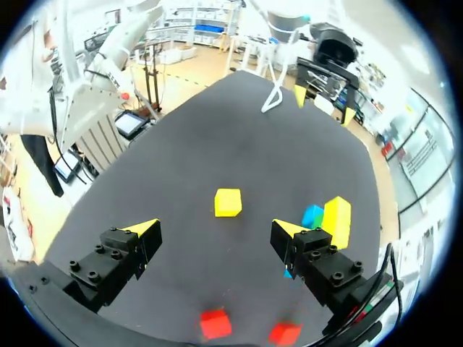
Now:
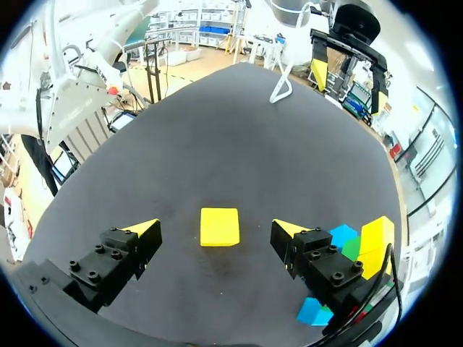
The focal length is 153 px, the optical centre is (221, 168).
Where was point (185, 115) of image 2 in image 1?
[197, 123]
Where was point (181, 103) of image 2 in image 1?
[192, 113]
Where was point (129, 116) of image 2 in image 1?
[131, 116]
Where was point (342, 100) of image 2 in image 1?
[334, 99]
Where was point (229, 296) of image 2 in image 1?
[238, 251]
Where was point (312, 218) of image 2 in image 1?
[293, 200]
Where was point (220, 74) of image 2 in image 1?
[221, 85]
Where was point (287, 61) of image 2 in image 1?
[281, 60]
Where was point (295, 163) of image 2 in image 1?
[280, 160]
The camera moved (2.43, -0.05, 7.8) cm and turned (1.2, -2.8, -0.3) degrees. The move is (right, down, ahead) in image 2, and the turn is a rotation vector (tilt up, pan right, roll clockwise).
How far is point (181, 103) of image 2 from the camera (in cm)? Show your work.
In image 1: (192, 113)
Lens distortion: too large to triangulate
Depth by eye ~ 24.9 cm
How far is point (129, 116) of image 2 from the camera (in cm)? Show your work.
In image 1: (131, 116)
Lens distortion: too large to triangulate
Depth by eye ~ 79.5 cm
